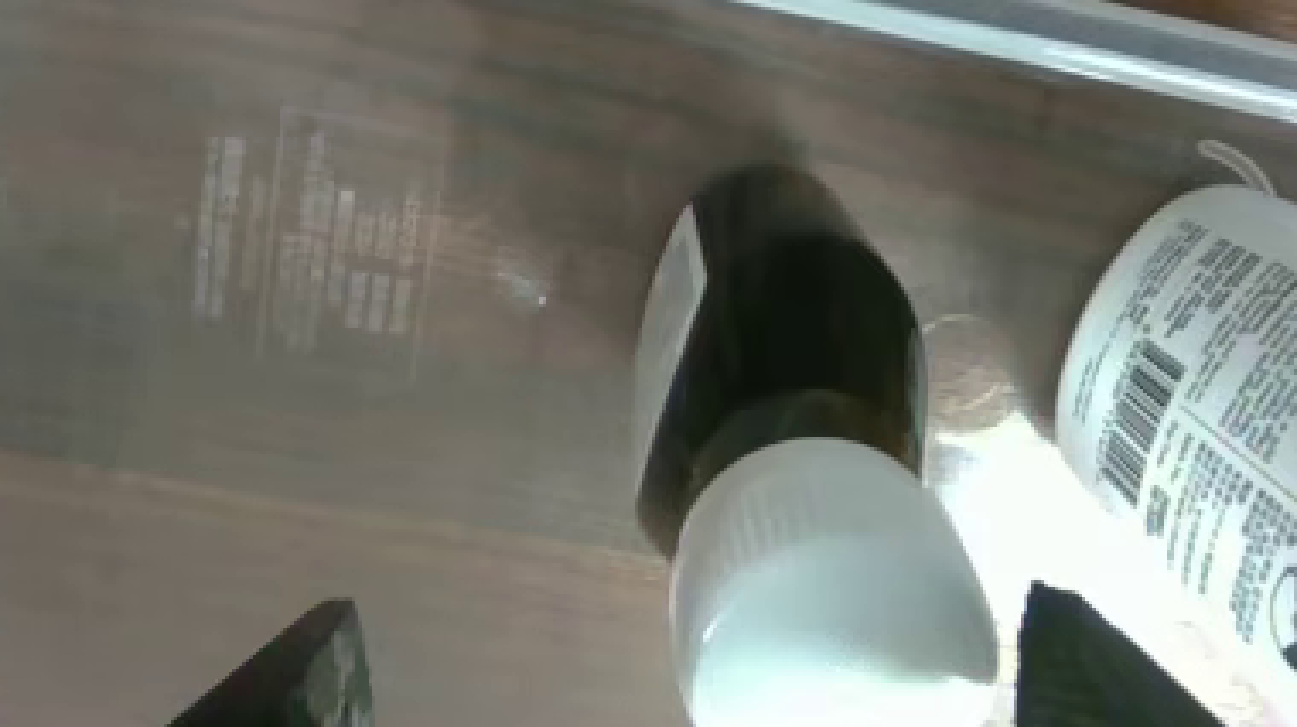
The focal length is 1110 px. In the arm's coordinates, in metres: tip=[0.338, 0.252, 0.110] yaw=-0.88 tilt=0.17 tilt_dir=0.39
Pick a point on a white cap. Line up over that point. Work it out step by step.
White cap: at (834, 629)
Where the gripper would land: (624, 272)
Error right in the picture ~ 0.018 m
Error up in the picture ~ -0.003 m
Picture right, in the arm's axes = (cos(yaw), sin(yaw)) = (cos(-0.88), sin(-0.88)) = (0.637, -0.771)
Picture up, in the arm's axes = (-sin(yaw), cos(yaw)) = (0.771, 0.637)
Move = error right * picture right + error up * picture up = 0.018 * (0.637, -0.771) + (-0.003) * (0.771, 0.637) = (0.009, -0.016) m
Goal = tip + move = (0.338, 0.252) + (0.009, -0.016) = (0.347, 0.236) m
Length of the move = sqrt(0.009**2 + (-0.016)**2) = 0.018 m
Lined up before the move (within 0.02 m)? 0.018 < 0.02, so yes
